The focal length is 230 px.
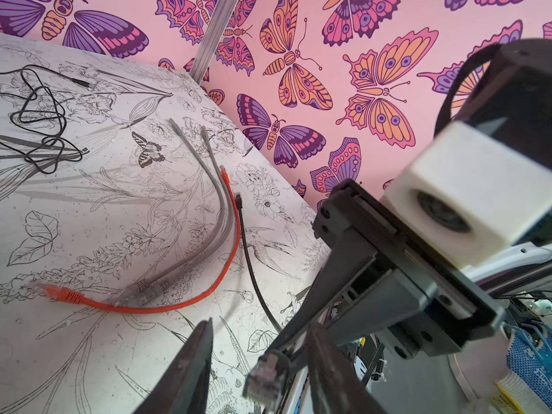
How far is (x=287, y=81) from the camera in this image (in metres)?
0.684

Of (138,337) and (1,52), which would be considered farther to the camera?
(1,52)

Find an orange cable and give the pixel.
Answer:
(192, 304)

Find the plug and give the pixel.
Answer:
(264, 376)

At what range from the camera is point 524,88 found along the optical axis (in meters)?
0.068

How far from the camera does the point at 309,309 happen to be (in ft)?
0.410

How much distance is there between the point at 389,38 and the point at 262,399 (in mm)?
698

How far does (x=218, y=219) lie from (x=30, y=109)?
0.326m

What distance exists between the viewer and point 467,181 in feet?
0.217

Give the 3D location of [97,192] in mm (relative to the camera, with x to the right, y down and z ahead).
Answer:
(-256, -19, 313)

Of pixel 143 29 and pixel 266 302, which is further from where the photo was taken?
pixel 143 29

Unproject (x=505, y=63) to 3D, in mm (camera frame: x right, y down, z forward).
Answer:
(70, -41, 76)

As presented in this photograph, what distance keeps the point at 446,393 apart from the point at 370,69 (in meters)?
0.721

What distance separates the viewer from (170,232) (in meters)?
0.353

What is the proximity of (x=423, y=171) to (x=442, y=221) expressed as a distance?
0.021 meters

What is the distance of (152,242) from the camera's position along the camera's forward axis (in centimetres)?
32.4

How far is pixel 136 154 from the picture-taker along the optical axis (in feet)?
1.322

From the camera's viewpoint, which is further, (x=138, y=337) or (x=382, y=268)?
(x=138, y=337)

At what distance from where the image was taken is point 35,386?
18.2 cm
